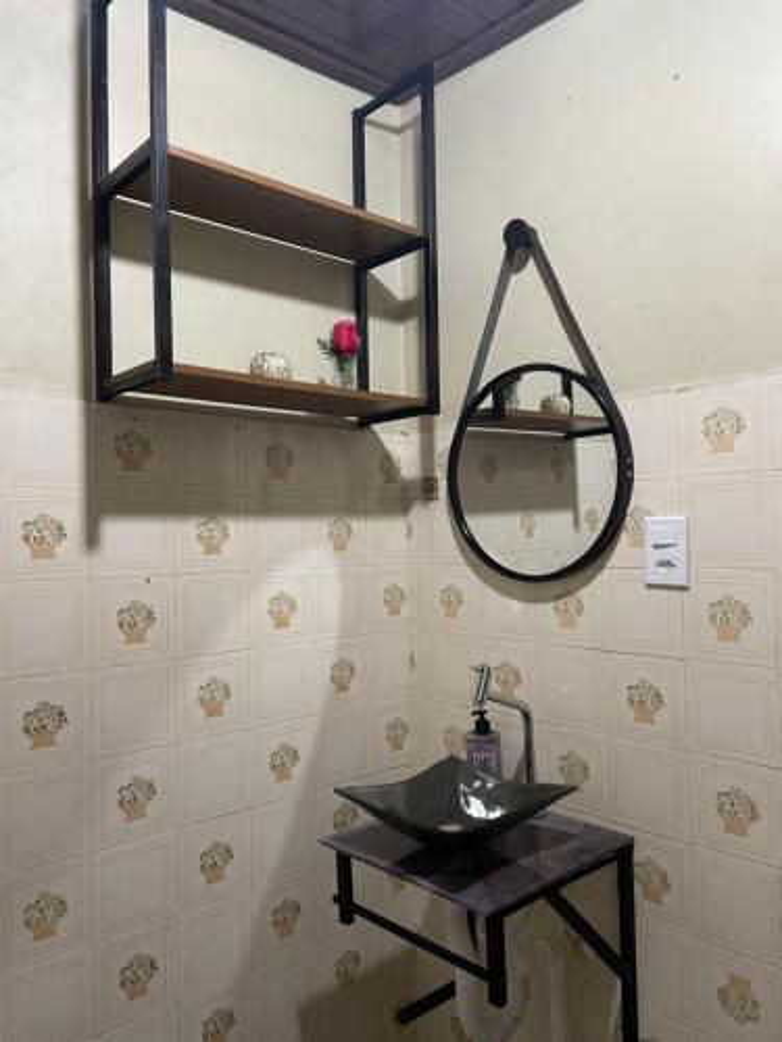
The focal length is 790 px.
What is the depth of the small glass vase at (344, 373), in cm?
166.7
